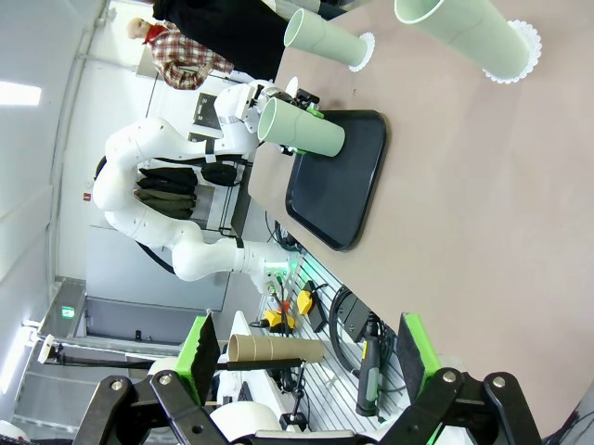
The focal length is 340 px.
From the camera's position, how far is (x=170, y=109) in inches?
153.94

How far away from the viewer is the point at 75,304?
3.75 metres

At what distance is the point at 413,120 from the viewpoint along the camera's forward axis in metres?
0.48

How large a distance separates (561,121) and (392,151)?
0.29 meters

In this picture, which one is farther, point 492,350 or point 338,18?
point 338,18

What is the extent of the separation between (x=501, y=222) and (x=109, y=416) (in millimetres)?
387

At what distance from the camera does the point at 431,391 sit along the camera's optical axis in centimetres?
8.5

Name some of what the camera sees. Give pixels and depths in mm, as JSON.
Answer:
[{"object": "coaster", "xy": [365, 44], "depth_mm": 618}]

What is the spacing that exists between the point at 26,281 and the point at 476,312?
4.07 m

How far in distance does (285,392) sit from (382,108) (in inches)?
35.02

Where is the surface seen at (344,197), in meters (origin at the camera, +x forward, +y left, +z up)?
(0.633, -0.091, 0.066)

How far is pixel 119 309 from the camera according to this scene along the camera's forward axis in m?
4.32

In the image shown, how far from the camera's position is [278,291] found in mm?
1087

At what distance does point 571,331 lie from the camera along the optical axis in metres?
0.23

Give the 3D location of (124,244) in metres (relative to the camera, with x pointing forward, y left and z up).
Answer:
(4.021, 2.258, -0.151)

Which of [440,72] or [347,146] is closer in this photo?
[440,72]

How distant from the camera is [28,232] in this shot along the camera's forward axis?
8.888 ft

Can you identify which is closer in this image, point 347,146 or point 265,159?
point 347,146
